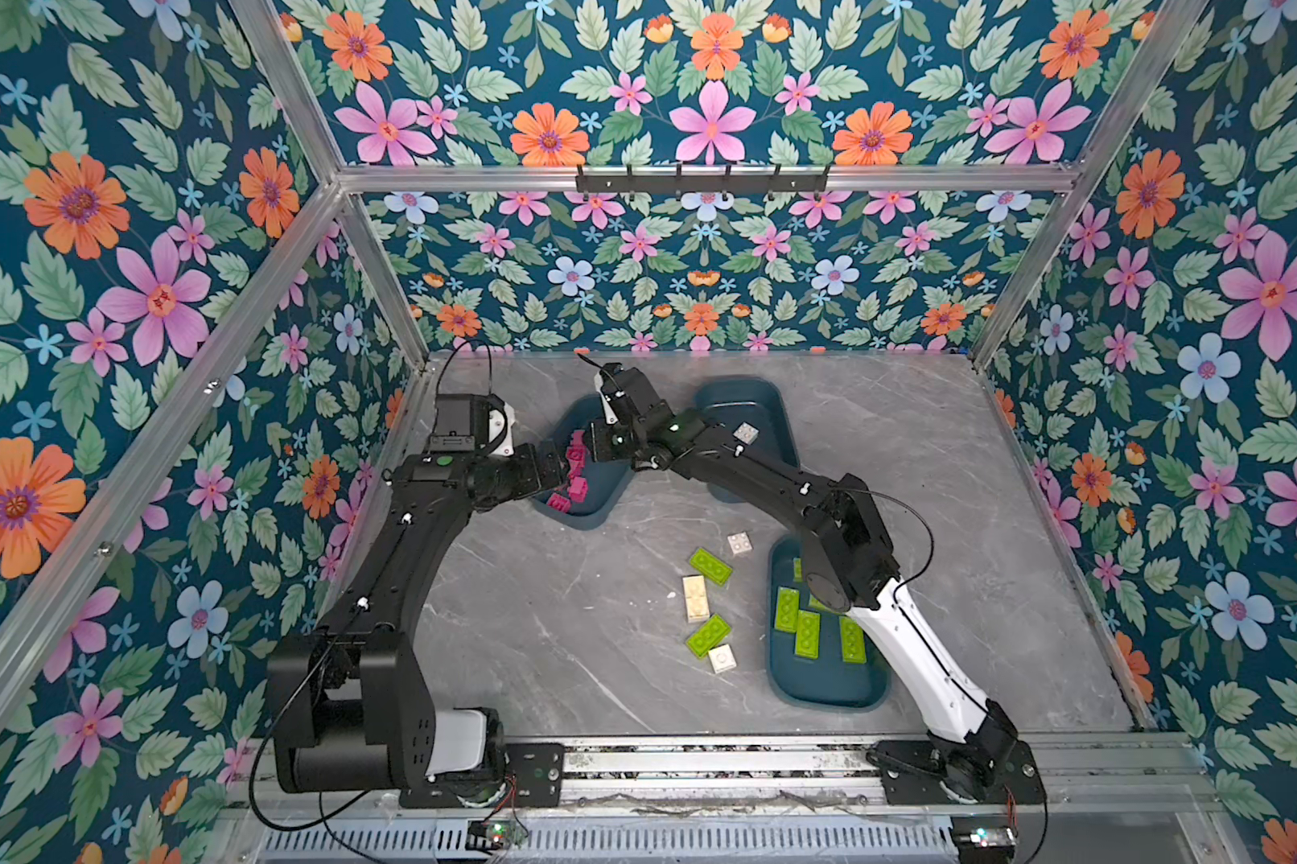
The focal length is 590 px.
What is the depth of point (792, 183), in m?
0.929
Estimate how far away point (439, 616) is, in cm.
88.5
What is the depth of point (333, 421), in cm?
98.4
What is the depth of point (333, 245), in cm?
97.4
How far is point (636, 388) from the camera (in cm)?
76.8
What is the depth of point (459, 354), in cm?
125.8
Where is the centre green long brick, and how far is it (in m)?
(788, 608), 0.884 m
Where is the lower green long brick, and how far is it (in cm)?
(715, 628), 87.0 cm
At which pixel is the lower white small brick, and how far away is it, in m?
(722, 659), 0.837 m
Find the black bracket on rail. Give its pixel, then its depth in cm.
(679, 185), 93.3 cm
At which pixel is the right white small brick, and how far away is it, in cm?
(739, 544), 95.0 cm
